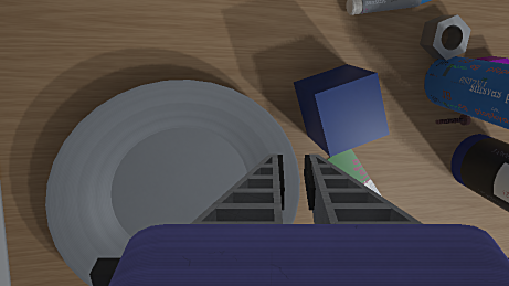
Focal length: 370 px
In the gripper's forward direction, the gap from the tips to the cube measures 153 mm.
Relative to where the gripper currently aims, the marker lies 102 mm to the right and 23 mm up.
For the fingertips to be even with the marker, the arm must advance 225 mm.
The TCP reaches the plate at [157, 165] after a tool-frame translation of 109 mm to the left, 110 mm down and 156 mm forward.
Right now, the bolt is 321 mm from the gripper tips.
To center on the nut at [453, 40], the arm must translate right.
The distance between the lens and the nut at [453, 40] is 371 mm.
